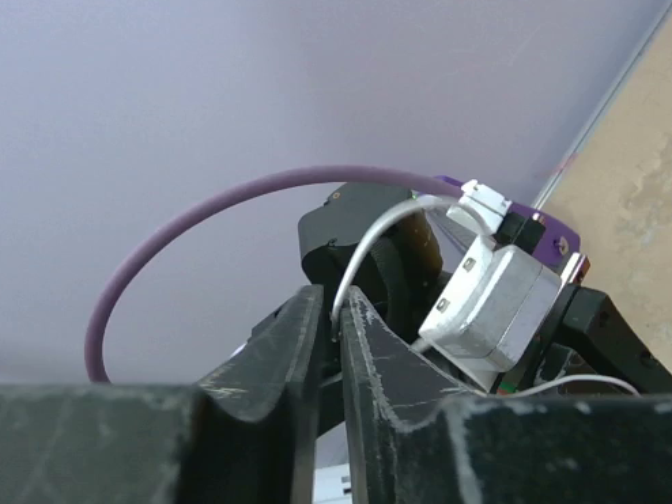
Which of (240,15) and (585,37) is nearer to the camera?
(240,15)

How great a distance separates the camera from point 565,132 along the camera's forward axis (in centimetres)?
74.5

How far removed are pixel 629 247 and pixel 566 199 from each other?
0.120 m

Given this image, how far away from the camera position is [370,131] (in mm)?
658

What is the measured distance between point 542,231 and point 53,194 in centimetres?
54.5

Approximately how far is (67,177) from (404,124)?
0.398 m

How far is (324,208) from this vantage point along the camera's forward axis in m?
0.293

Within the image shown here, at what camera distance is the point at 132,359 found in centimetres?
68.2

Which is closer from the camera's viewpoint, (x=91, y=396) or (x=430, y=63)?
(x=91, y=396)

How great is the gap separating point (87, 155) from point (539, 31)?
573 mm

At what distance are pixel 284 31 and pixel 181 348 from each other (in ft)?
1.350

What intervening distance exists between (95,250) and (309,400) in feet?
1.997

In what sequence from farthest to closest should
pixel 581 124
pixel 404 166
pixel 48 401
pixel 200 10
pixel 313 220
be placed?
pixel 581 124, pixel 404 166, pixel 200 10, pixel 313 220, pixel 48 401

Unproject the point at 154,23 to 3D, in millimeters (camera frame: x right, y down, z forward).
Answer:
(-190, -238, 546)

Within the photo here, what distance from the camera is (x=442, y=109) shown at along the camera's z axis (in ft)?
2.220

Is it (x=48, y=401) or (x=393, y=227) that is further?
(x=393, y=227)

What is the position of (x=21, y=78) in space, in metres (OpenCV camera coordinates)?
(-0.320, -0.177, 0.530)

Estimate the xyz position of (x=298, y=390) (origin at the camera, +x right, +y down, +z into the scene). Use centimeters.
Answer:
(-0.5, 2.0, 7.8)

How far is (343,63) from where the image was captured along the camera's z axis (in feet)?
2.028

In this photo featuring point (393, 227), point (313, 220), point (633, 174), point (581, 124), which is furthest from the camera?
point (581, 124)

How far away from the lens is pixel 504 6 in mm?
654

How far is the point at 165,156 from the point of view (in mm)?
598

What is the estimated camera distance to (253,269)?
682 mm
